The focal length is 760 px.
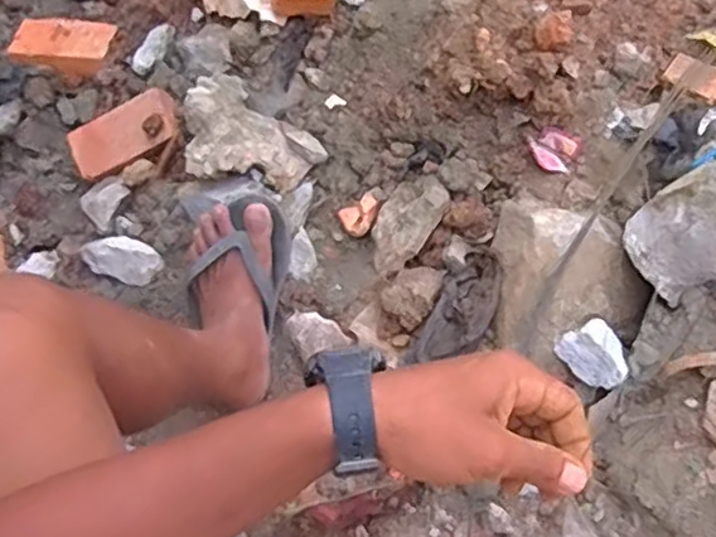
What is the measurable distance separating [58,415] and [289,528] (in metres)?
0.487

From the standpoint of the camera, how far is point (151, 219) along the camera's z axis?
1.058 meters

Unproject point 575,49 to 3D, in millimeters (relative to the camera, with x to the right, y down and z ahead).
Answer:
(265, -267, 921)

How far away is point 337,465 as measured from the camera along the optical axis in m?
0.403

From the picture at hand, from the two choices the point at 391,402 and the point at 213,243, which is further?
the point at 213,243

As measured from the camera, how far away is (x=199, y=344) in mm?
808

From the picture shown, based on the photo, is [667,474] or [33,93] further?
[33,93]

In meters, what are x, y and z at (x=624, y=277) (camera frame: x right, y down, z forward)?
(0.316, 0.011, 0.892)

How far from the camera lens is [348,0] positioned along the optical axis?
102.9 centimetres

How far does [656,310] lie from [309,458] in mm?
582

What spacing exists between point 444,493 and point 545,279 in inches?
10.72

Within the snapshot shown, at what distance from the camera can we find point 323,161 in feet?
3.234

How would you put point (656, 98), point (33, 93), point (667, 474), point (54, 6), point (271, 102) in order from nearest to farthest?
point (667, 474) < point (656, 98) < point (271, 102) < point (33, 93) < point (54, 6)

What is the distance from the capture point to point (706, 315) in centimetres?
82.5

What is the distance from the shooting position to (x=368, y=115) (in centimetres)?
97.6

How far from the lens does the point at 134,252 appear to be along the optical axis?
1.045 m

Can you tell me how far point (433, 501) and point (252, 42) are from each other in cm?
65.2

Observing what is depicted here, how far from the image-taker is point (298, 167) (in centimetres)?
97.7

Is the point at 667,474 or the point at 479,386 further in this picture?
the point at 667,474

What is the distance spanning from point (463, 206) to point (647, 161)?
217 mm

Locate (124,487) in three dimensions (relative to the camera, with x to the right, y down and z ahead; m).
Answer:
(-0.120, 0.112, 0.398)

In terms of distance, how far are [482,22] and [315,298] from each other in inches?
15.45

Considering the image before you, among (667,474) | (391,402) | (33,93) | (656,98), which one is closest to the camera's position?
(391,402)
